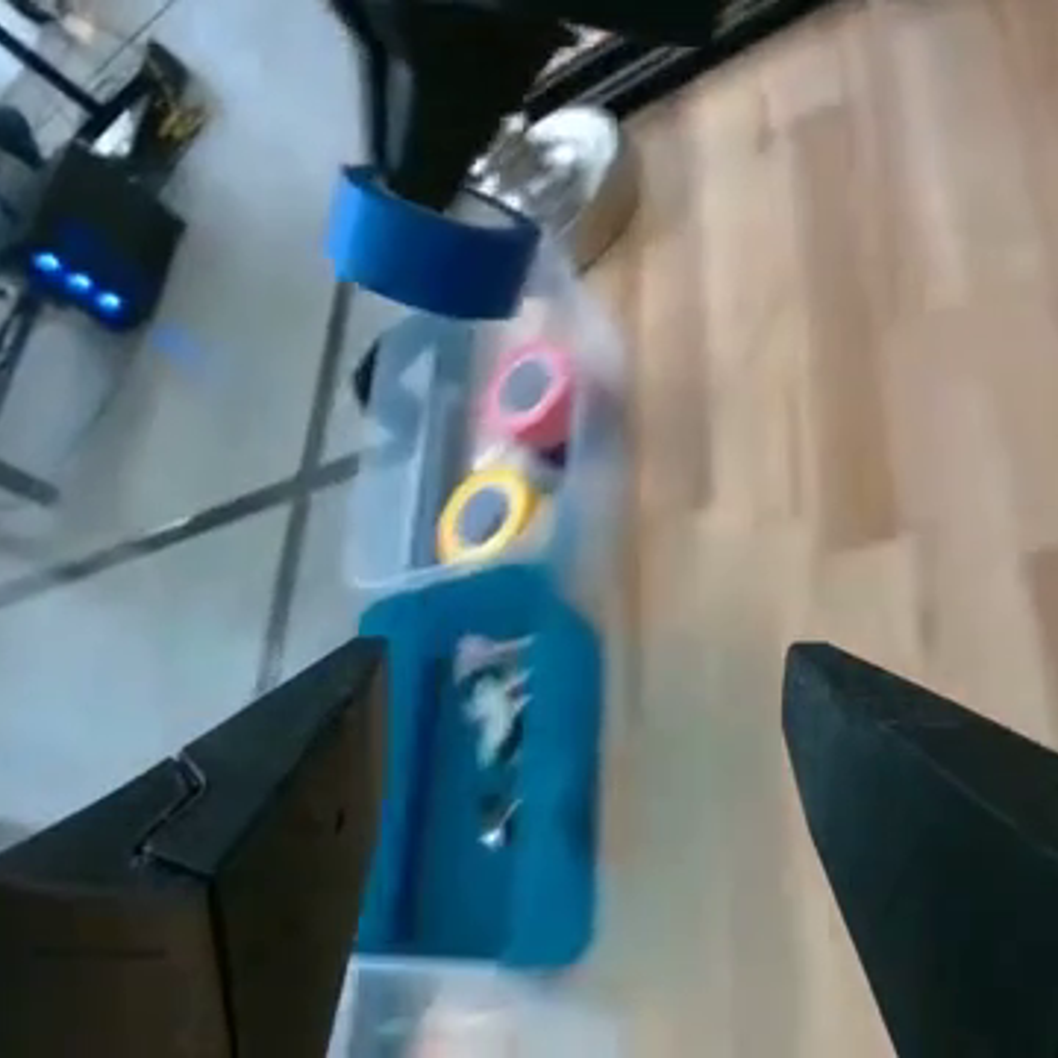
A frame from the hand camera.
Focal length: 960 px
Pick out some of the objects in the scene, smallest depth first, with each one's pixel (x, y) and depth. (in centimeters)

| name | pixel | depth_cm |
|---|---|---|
| silver metal object | [498, 821] | 46.1 |
| blue plastic bin | [433, 891] | 50.2 |
| yellow tape roll | [489, 509] | 52.8 |
| pink tape roll | [527, 401] | 54.0 |
| silver metal object | [574, 171] | 63.2 |
| clear plastic bin | [430, 430] | 64.0 |

